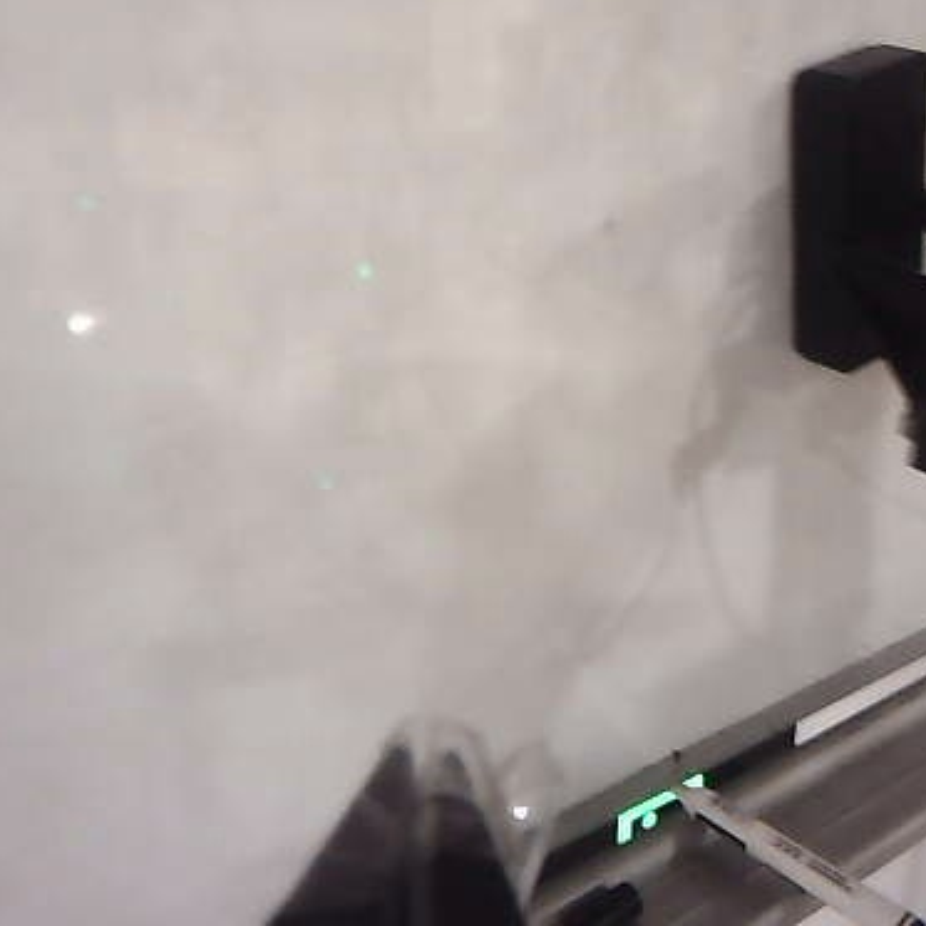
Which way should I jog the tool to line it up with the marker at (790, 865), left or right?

It's right for the marker at (790, 865).

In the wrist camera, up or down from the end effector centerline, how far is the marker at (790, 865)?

That's 345 mm down, gripper frame.

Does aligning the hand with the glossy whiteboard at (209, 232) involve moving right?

no

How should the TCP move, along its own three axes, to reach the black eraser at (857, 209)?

You'd move 133 mm to the right, 88 mm down and 337 mm forward.

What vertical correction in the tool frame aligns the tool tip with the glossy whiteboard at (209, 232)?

It's 50 mm down in the gripper's frame.

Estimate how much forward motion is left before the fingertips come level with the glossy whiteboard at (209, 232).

227 mm more.

